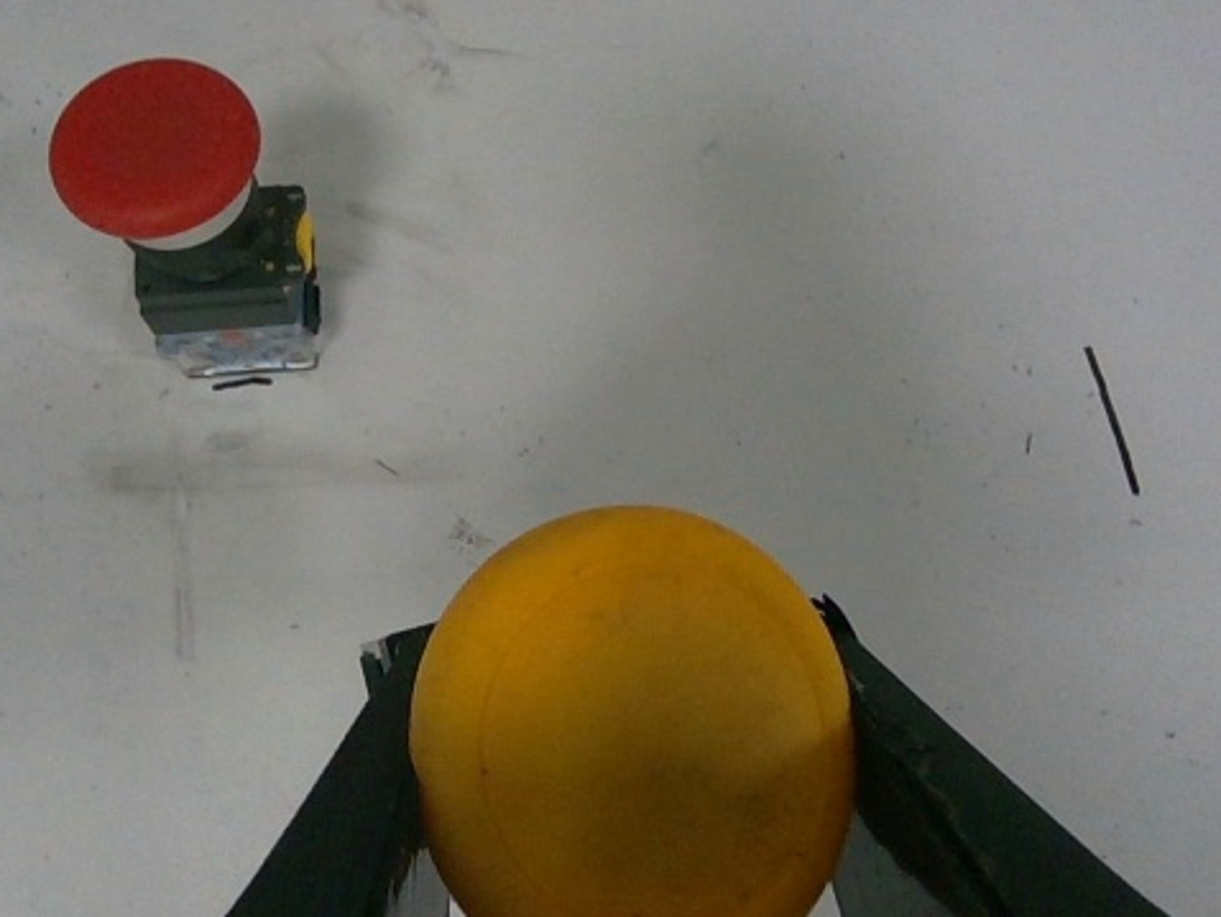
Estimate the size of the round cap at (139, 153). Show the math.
True span ≈ 3.8 cm
Edge pixels: (54, 182), (255, 115)
Apparent span = √((255 − 54)² + (182 − 115)²) = 212 px
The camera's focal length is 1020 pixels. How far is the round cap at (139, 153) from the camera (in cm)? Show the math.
Distance from the camera = focal length × true span / apparent span = 1020 × 3.8 / 212 = 18.3 cm
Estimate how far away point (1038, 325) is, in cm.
25.0
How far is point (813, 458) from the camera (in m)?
0.238
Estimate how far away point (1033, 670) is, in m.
0.220
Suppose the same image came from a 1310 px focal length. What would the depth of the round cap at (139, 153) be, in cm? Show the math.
Distance from the camera = focal length × true span / apparent span = 1310 × 3.8 / 212 = 23.5 cm
